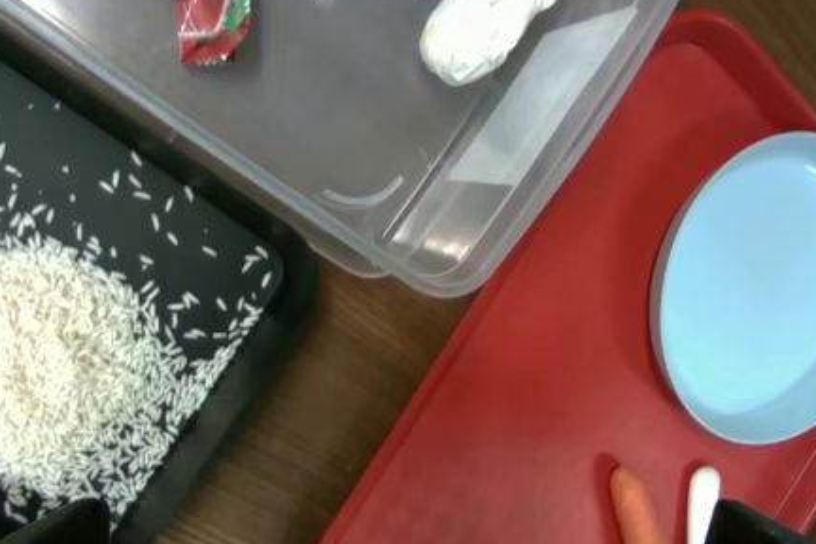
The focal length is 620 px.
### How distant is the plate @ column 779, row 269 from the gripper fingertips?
Close to 14.5 in.

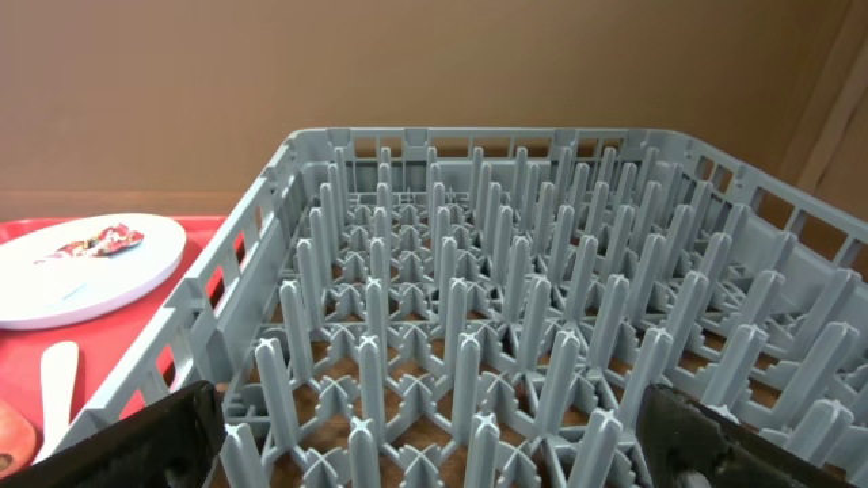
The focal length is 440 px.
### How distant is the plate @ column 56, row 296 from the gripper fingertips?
Close to 17.1 in.

